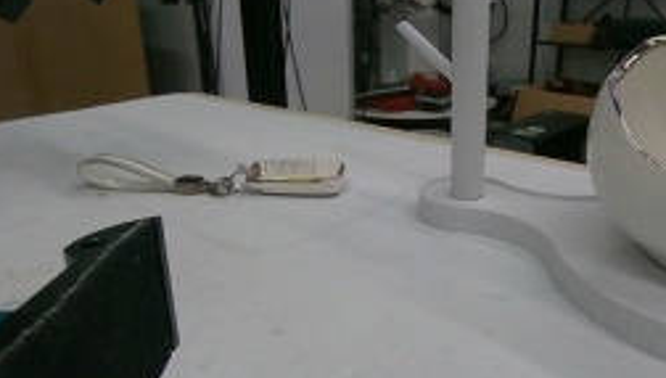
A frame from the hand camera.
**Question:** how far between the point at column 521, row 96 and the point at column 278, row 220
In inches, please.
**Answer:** Approximately 93.7 in.

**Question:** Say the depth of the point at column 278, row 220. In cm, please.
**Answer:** Approximately 34.7 cm.

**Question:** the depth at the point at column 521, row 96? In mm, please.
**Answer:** Approximately 2518 mm.

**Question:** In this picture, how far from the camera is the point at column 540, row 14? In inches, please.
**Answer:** Approximately 120.8 in.

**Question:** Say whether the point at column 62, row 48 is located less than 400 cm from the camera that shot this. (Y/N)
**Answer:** Y.

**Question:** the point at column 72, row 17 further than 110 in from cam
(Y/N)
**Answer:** N.

